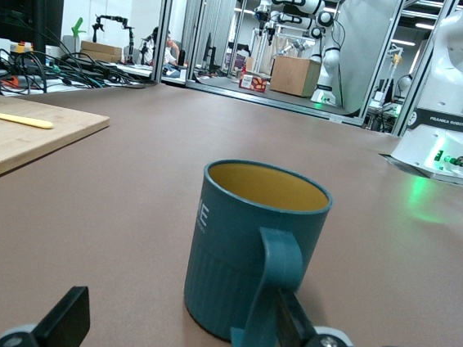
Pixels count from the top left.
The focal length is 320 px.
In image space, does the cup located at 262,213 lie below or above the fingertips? Above.
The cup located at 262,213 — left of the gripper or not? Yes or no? No.
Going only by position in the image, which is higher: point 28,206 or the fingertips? Point 28,206.
